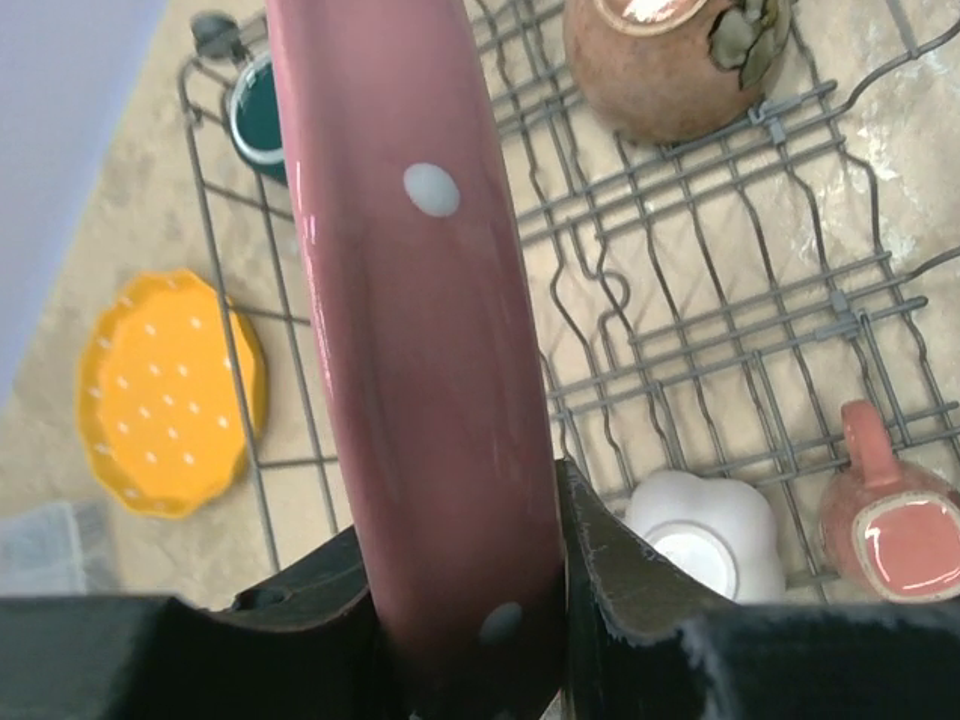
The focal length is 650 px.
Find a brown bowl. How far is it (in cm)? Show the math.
Position in the image: (669, 56)
Edge pixels: (571, 70), (775, 70)
Apparent size = 775 - 571 = 204 px
Physical size ~ 11.2 cm
Distance from the camera = focal length * physical size / apparent size = 650 * 11.2 / 204 = 35.7 cm
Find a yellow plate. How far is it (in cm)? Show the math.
Position in the image: (160, 417)
Edge pixels: (131, 284), (179, 517)
Apparent size = sqrt((179 - 131)**2 + (517 - 284)**2) = 238 px
Physical size ~ 19.6 cm
Distance from the camera = focal length * physical size / apparent size = 650 * 19.6 / 238 = 53.5 cm
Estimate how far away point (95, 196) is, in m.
0.584
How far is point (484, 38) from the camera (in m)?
0.446
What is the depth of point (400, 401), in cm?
6.8
